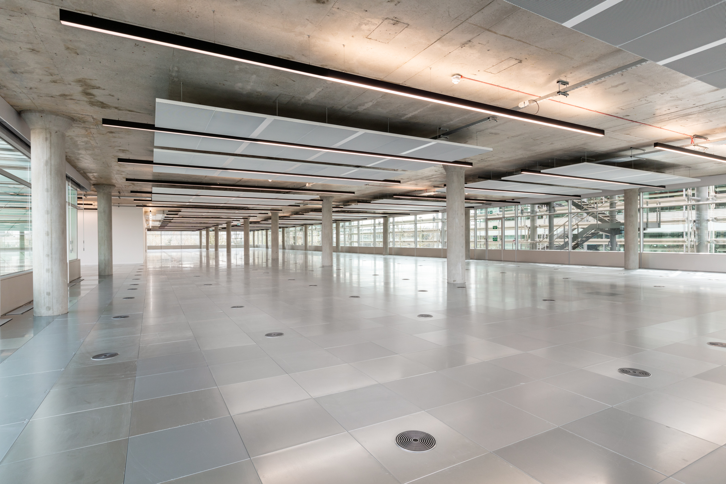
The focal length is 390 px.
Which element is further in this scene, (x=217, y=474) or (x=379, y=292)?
(x=379, y=292)

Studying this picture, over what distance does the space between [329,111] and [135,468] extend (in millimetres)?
8461

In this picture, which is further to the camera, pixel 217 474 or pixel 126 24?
pixel 126 24

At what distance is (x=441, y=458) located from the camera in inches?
118

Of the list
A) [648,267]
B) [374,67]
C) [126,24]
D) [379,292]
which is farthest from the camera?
[648,267]

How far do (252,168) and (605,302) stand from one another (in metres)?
12.0

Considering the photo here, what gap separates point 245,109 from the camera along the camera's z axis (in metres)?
9.34

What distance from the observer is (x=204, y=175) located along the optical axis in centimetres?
1692

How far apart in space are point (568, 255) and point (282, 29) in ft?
85.3

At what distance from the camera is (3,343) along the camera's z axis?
21.8 ft

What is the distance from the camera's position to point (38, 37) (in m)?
6.13

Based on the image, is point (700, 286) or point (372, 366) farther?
point (700, 286)

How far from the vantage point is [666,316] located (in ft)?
28.1

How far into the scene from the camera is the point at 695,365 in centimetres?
523

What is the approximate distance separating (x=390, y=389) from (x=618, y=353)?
12.2 feet

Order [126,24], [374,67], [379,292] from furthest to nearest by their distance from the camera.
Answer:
[379,292], [374,67], [126,24]

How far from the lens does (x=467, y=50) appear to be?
6750 millimetres

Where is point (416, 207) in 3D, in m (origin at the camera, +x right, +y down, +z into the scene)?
(4.42, -2.84, 31.98)

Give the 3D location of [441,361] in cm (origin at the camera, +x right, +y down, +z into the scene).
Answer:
(109, 167, 541)

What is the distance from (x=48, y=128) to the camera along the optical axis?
9.52 meters

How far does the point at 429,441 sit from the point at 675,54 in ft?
20.0

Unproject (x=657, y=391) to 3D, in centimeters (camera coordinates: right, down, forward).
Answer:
(327, 166, 431)

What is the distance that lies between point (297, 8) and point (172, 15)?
1810 mm
